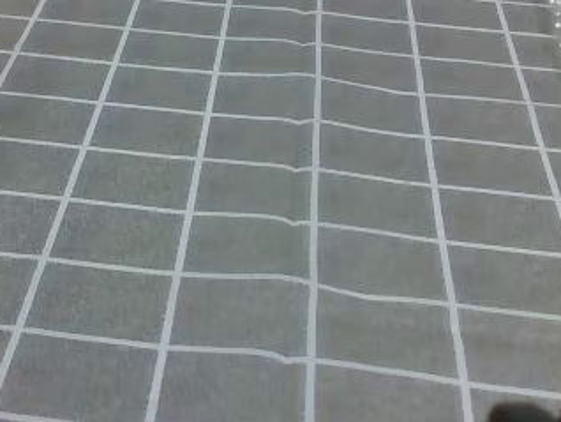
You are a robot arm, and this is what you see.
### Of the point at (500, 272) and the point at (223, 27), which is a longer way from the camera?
The point at (223, 27)

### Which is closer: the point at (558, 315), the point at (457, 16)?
The point at (558, 315)

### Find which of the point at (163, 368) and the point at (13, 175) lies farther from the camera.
The point at (13, 175)

